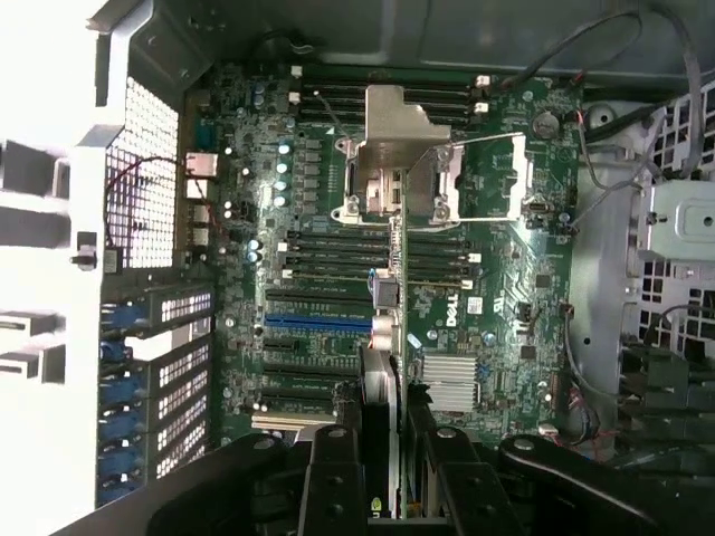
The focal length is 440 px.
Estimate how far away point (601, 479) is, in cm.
8.7
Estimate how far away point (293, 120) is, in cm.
34.9
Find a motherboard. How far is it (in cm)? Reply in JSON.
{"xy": [448, 240], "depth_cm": 35.0}
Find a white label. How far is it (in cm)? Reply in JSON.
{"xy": [475, 302], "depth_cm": 35.4}
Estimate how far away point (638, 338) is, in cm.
35.9
